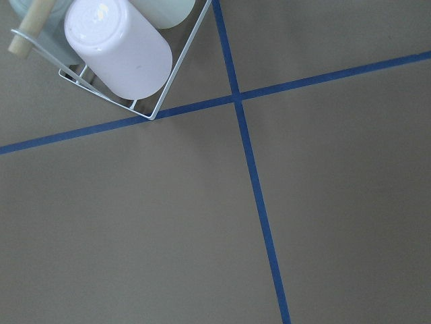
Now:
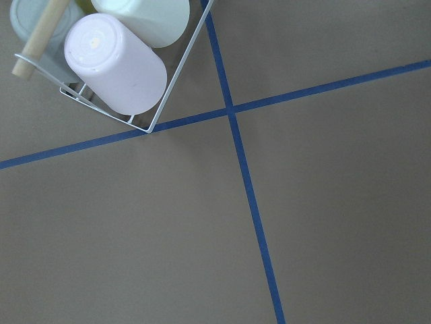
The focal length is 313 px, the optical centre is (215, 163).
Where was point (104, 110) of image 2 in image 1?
[105, 94]
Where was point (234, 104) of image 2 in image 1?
[241, 91]
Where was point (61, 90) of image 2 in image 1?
[60, 72]
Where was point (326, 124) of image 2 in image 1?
[336, 113]
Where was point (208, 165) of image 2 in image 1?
[213, 154]
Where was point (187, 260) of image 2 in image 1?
[190, 251]
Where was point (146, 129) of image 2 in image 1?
[149, 116]
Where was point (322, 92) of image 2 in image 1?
[333, 80]
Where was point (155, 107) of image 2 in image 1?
[159, 93]
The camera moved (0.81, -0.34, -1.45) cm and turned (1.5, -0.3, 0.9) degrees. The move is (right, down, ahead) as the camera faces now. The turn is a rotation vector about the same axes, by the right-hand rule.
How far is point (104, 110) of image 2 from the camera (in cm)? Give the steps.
In image 1: (105, 94)
Lens distortion: small
Without the rotation = (105, 94) rotated by (-1.5, 0.3, -0.9) degrees = (106, 104)
Shift in y = 104 - 110 = -6 px, too small to triangulate
Depth ~ 42.3 cm
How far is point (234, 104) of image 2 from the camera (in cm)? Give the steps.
In image 1: (241, 91)
Lens distortion: small
Without the rotation = (241, 91) rotated by (-1.5, 0.3, -0.9) degrees = (241, 99)
Shift in x = 241 - 234 = 7 px, too small to triangulate
Depth ~ 41.7 cm
